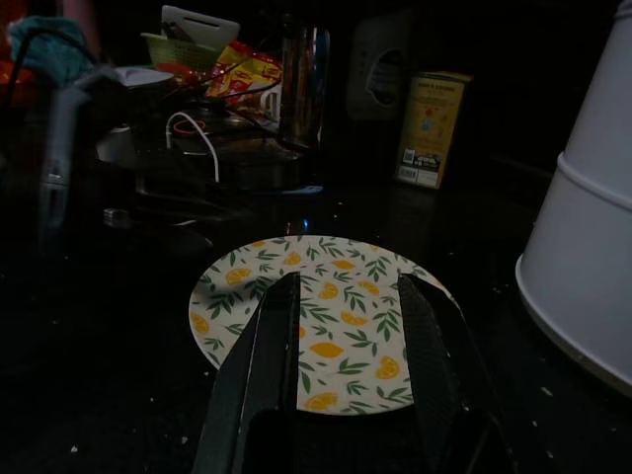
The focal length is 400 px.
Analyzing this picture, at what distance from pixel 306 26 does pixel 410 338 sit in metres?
0.430

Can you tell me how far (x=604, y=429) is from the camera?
221 millimetres

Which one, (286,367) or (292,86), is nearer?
(286,367)

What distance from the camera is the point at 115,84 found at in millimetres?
220

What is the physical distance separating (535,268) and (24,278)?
1.245ft

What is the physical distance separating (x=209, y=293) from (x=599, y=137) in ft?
0.918

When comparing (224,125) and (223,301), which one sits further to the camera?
(224,125)

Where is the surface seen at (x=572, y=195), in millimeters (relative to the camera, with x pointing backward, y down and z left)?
(-280, -24, -179)

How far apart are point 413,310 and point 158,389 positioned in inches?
6.72

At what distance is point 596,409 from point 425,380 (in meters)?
0.219

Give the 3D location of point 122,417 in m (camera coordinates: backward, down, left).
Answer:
(-0.196, 0.093, 0.096)

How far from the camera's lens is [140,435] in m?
0.189

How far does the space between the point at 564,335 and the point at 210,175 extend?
1.206 feet

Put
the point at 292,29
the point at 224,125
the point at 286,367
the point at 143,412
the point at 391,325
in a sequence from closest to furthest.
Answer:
the point at 286,367 < the point at 143,412 < the point at 391,325 < the point at 292,29 < the point at 224,125

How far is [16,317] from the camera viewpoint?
0.815 feet

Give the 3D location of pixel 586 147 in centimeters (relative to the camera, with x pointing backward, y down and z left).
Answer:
(-27.2, -5.6, -18.4)

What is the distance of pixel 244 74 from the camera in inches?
30.56

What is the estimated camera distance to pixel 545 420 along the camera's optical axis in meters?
0.221

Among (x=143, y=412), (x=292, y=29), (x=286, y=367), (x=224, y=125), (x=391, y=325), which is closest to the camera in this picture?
(x=286, y=367)

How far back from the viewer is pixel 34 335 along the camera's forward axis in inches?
9.38

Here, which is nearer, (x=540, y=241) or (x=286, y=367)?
(x=286, y=367)

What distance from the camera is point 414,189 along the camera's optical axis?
1.752 feet

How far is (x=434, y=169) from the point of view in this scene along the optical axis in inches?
20.62
